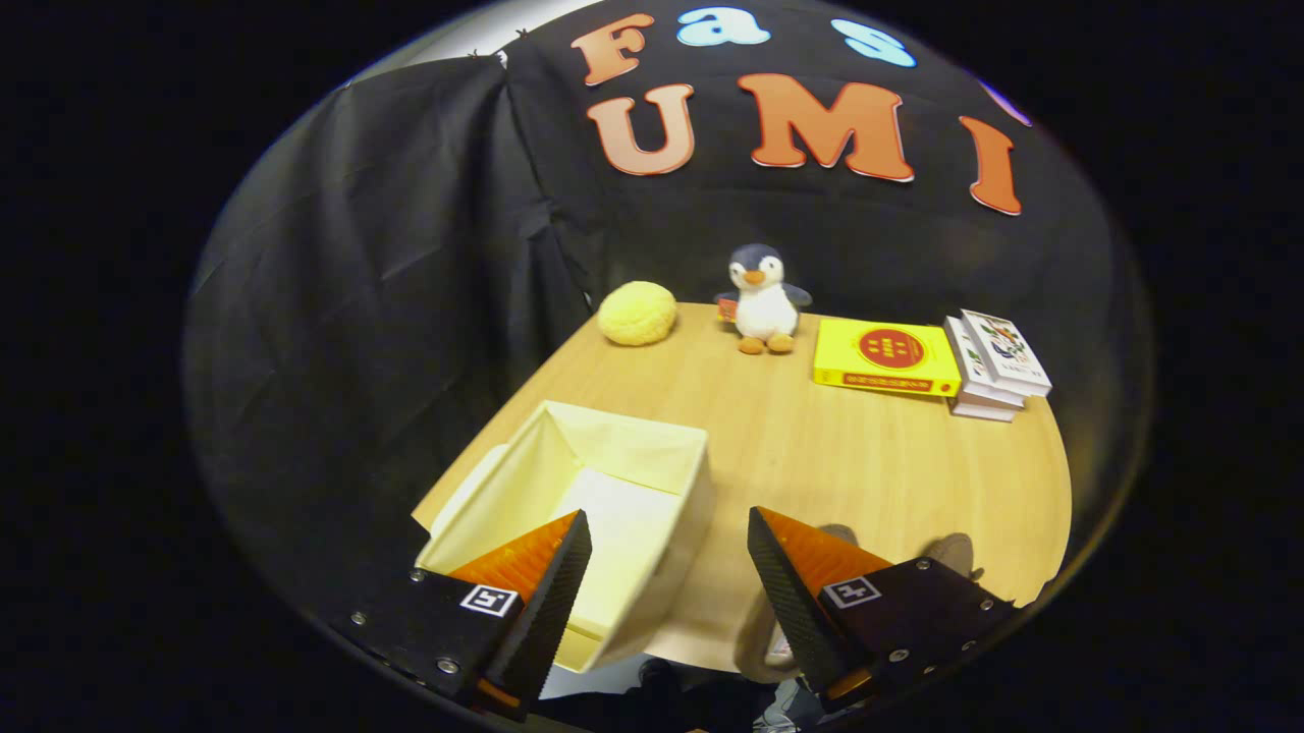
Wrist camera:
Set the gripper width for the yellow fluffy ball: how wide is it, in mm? Approximately 169mm.
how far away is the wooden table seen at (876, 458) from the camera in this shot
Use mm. Approximately 384mm.
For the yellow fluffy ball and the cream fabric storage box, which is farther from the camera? the yellow fluffy ball
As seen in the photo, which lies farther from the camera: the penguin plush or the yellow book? The penguin plush, it's more distant.
